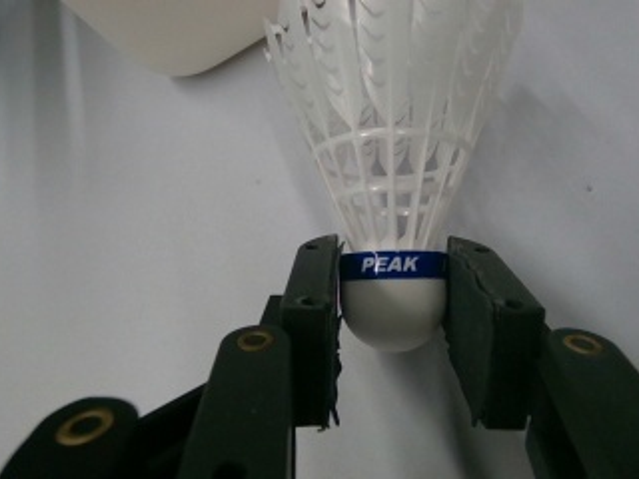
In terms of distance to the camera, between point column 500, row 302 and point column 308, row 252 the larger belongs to point column 308, row 252.
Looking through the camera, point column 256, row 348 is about 0.07 meters away.
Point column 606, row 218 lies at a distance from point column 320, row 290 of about 0.08 meters.
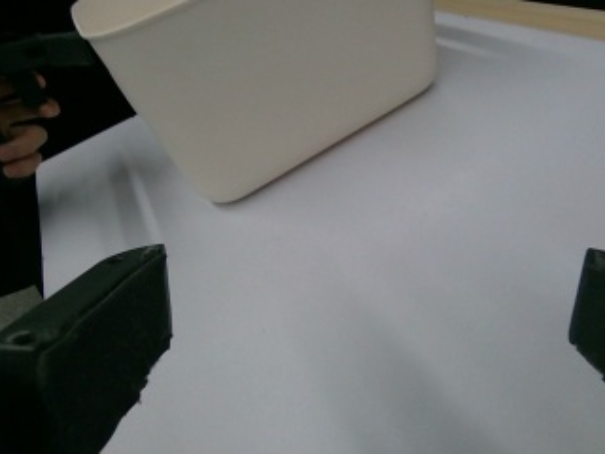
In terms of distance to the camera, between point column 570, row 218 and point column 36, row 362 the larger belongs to point column 570, row 218.
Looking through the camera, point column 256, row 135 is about 0.30 meters away.
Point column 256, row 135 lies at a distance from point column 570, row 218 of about 0.21 meters.
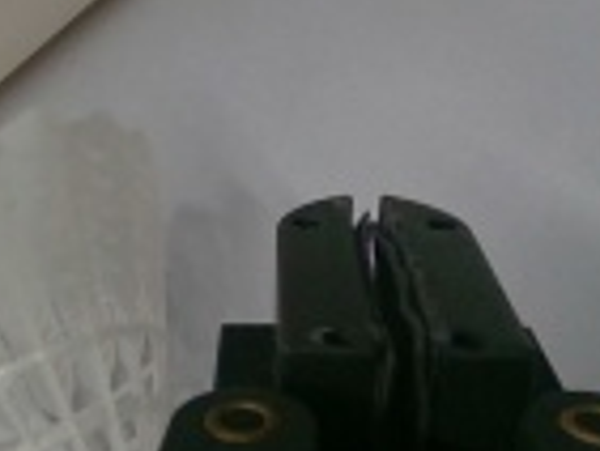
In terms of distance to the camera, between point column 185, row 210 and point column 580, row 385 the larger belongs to point column 185, row 210.
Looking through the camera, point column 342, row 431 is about 0.08 meters away.
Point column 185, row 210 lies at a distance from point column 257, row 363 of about 0.10 meters.
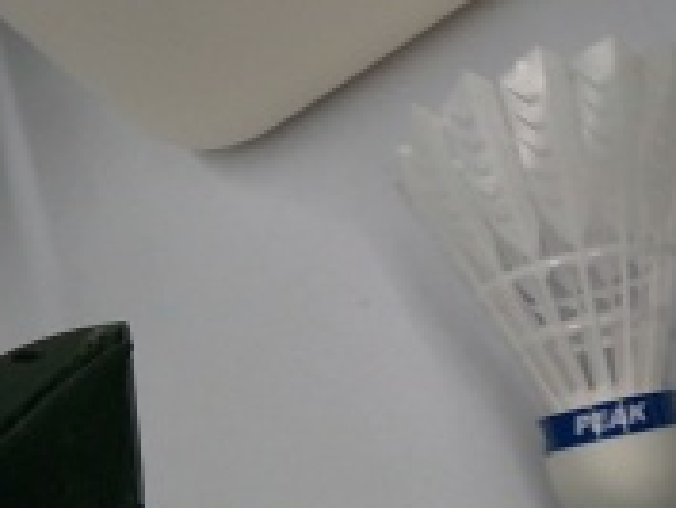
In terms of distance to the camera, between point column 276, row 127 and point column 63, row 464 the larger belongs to point column 276, row 127.
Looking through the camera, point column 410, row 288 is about 0.19 meters away.
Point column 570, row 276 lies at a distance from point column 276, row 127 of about 0.12 meters.
